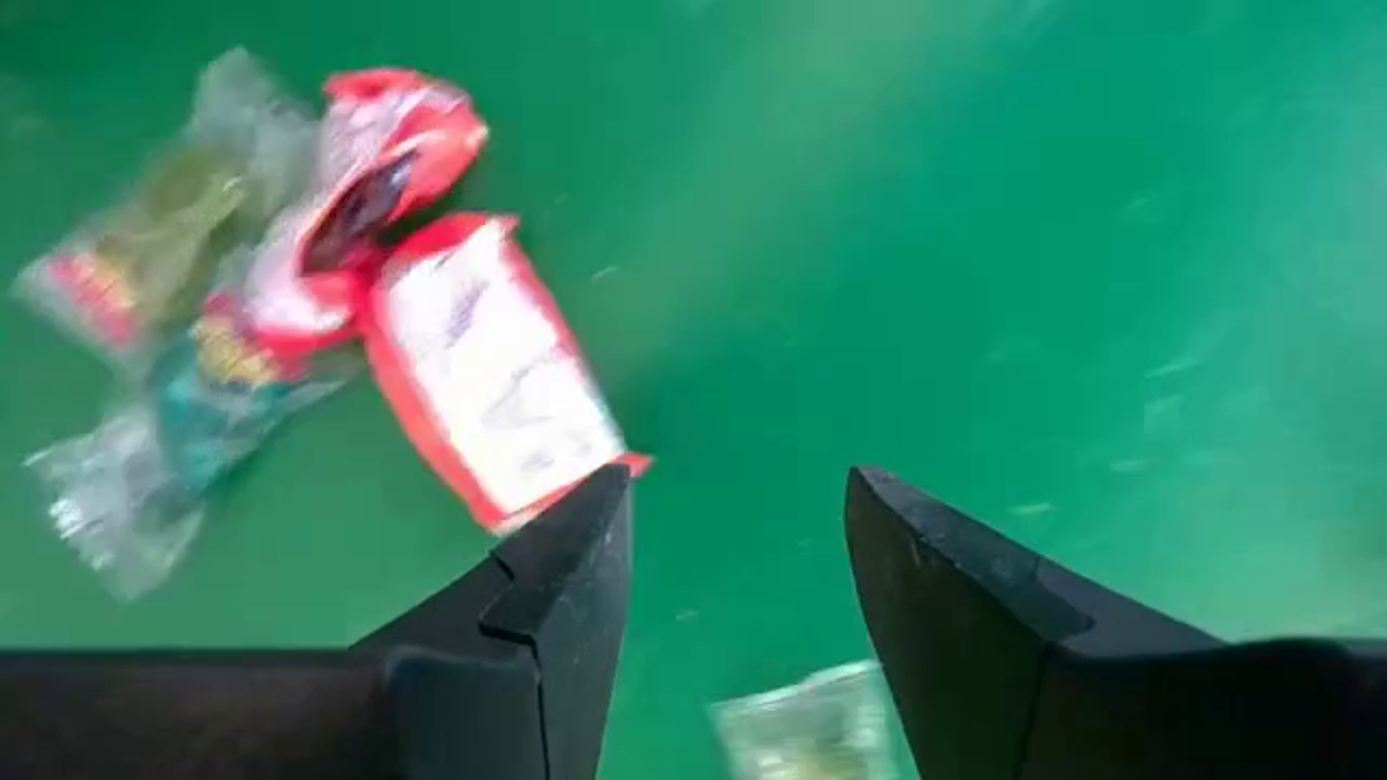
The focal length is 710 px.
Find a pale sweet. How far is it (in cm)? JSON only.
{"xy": [813, 726], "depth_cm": 16.9}
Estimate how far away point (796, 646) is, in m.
0.17
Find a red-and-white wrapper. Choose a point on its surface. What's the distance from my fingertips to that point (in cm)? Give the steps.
Where the fingertips would meet: at (759, 505), depth ≈ 10.9 cm
Red-and-white wrapper: at (488, 378), depth ≈ 15.2 cm
Ahead = object depth − fingertip depth = 15.2 − 10.9 = 4.3 cm
Right of the fingertips ≈ -5.4 cm
Down from the fingertips ≈ -2.0 cm
Straight-line distance = √(ahead² + right² + down²) = √(4.3² + (-5.4)² + (-2.0)²) = 7.2 cm
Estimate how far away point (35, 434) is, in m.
0.16
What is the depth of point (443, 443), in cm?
15.0
